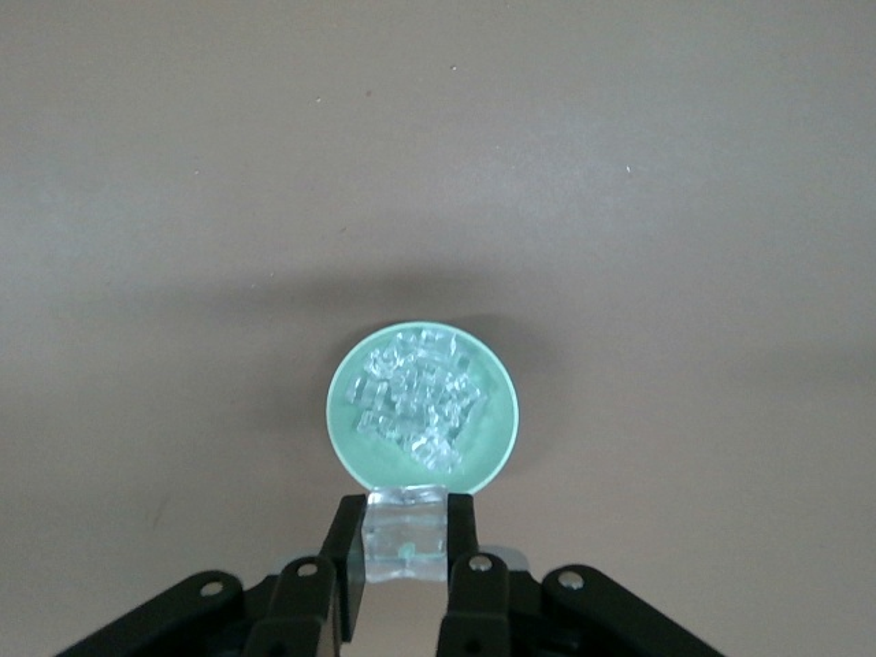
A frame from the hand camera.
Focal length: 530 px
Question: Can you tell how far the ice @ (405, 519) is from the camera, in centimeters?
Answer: 14.2

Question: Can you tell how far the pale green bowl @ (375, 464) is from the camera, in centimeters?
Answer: 39.8

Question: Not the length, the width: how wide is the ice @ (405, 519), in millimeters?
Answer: 22

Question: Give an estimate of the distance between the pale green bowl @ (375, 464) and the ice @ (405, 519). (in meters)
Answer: 0.264

